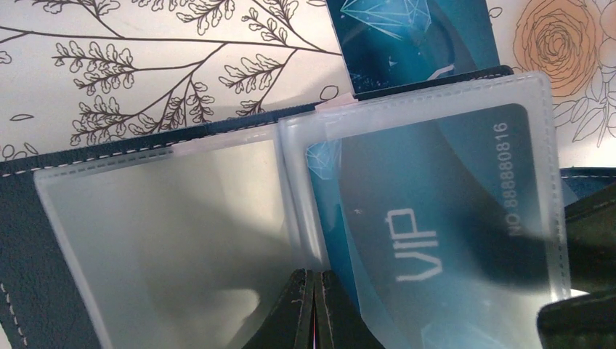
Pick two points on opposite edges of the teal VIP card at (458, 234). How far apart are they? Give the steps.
Actual size ≈ 5.4 cm
Endpoints: (327, 253), (541, 223)
Size in pixels = √((541 − 327)² + (253 − 223)²) = 216 px
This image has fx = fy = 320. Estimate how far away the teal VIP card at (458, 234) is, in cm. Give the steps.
Depth = focal length × actual size ÷ size in pixels = 320 × 5.4 ÷ 216 = 8.0 cm
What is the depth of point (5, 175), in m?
0.080
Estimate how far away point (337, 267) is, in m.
0.092
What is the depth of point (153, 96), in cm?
8.6
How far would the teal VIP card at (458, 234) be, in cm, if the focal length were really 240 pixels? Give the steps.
Depth = focal length × actual size ÷ size in pixels = 240 × 5.4 ÷ 216 = 6.0 cm
